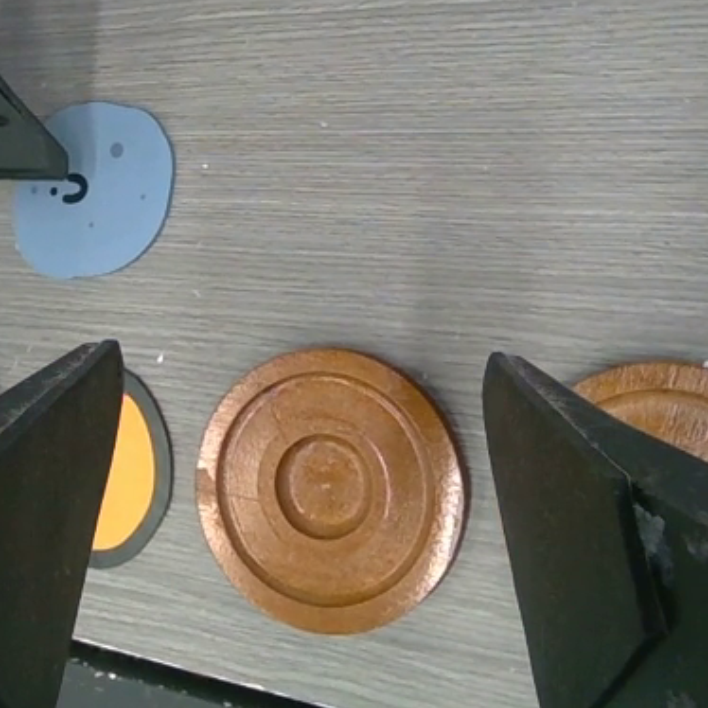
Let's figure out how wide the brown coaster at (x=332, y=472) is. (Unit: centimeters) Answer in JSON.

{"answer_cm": 11}

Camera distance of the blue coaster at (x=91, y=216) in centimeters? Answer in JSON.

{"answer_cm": 37}

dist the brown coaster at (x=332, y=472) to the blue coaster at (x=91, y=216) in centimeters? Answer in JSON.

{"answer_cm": 16}

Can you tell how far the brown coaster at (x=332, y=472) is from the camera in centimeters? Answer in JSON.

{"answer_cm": 32}

